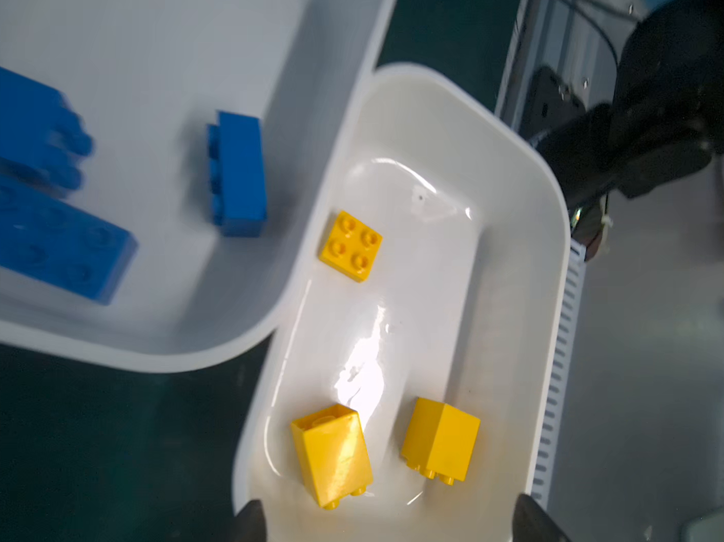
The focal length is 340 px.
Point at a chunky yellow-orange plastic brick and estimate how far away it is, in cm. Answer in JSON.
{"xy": [351, 246], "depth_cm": 20.6}
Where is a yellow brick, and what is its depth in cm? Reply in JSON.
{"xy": [328, 435], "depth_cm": 17.4}
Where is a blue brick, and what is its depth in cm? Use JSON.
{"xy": [23, 231], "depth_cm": 13.3}
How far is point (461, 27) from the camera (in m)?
0.28
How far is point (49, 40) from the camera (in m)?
0.16
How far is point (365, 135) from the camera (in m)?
0.21
